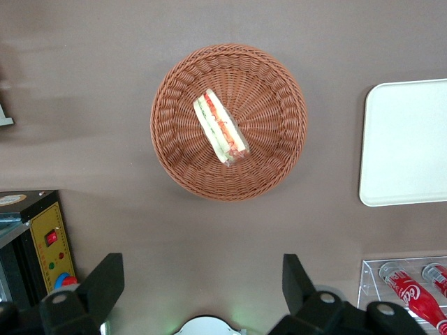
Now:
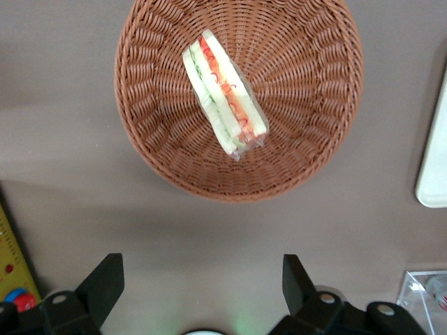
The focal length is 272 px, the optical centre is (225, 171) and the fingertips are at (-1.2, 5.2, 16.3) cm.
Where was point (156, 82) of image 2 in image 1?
[175, 120]
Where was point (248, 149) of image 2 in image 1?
[235, 160]
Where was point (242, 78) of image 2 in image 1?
[230, 117]
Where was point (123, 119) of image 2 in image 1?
[154, 144]
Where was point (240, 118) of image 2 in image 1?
[229, 141]
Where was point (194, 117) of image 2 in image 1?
[200, 143]
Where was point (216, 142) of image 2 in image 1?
[214, 159]
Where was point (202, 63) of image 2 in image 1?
[206, 108]
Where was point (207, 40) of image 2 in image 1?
[209, 94]
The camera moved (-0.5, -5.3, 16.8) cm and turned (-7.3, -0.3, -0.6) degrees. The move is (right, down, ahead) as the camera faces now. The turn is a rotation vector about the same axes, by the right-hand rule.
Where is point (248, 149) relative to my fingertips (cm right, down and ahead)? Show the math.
Same point in image 1: (235, 160)
Lens distortion: small
With the camera's turn undone = (235, 160) rotated by (7.3, 0.3, 0.6) degrees = (237, 125)
Shift in y = 125 − 149 = -24 px
Pixels from centre = 125 − 171 = -46 px
Depth = (focal length × move down − pixels from centre × move ahead) ÷ shift = (272 × (-5.3) − (-46) × 16.8) ÷ (-24) = (-1441.6 − (-772.8)) ÷ (-24) = -668.8 ÷ (-24) = 27.9 cm
Right of the camera = (x − centre x) × depth ÷ focal length = (248 − 225) × 27.9 ÷ 272 = 2.4 cm
Down from the camera = (y − centre y) × depth ÷ focal length = (149 − 171) × 27.9 ÷ 272 = -2.3 cm
From the fingertips = (right, down, depth) − fingertips = (2.4, -2.3, 27.9) − (-1.2, 5.2, 16.3) = (3.6, -7.5, 11.6) cm
Is that point where the fingertips would close? no
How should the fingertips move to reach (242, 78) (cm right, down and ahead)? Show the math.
Same point in image 1: (230, 117)
Lens distortion: small, but there's too little parallax to triangulate reliably
Depth ≈ 28.7 cm
Right of the camera = (x − centre x) × depth ÷ focal length = (242 − 225) × 28.7 ÷ 272 = 1.8 cm
Down from the camera = (y − centre y) × depth ÷ focal length = (78 − 171) × 28.7 ÷ 272 = -9.8 cm
From the fingertips = (right, down, depth) − fingertips = (1.8, -9.8, 28.7) − (-1.2, 5.2, 16.3) = (3.0, -15.0, 12.4) cm
Is that point where the fingertips would close? no
